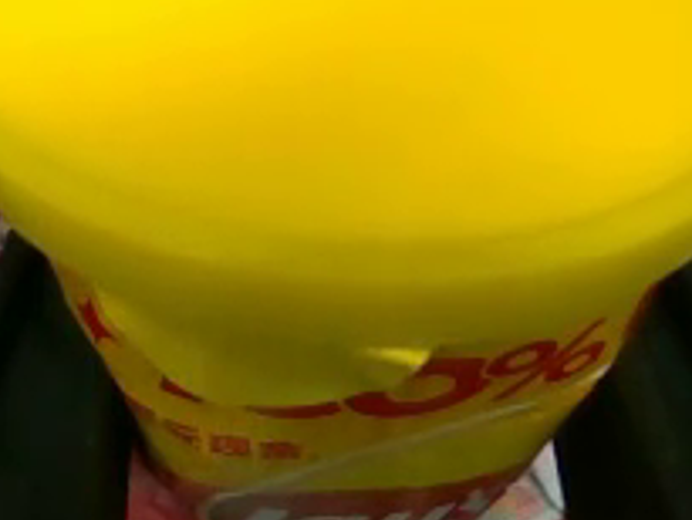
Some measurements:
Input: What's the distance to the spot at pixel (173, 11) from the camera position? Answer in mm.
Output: 59 millimeters.
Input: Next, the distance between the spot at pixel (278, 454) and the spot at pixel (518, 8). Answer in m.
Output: 0.037 meters.
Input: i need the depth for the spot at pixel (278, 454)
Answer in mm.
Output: 80 millimeters.
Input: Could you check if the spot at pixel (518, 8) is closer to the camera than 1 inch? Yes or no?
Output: No.
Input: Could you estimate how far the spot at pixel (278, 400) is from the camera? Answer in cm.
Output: 7.1 centimeters.
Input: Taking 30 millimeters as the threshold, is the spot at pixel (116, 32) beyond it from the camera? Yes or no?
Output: Yes.
